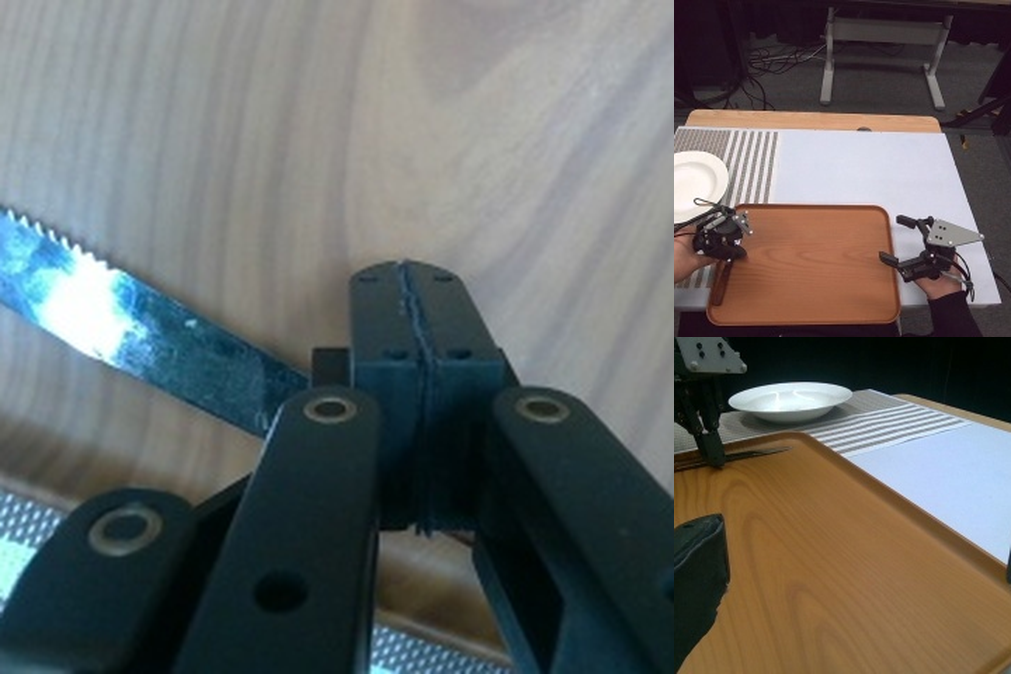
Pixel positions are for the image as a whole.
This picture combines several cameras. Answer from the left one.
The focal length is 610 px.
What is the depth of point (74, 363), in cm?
10.5
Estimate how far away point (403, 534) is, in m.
0.110
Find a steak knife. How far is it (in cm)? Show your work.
Pixel: (46, 282)
Edges: (23, 316), (66, 241)
Size in pixels = √((66 − 23)² + (316 − 241)²) = 86 px
Physical size ≈ 1.5 cm
Depth = focal length × physical size / size in pixels = 610 × 1.5 / 86 = 10.6 cm
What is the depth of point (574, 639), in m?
0.055
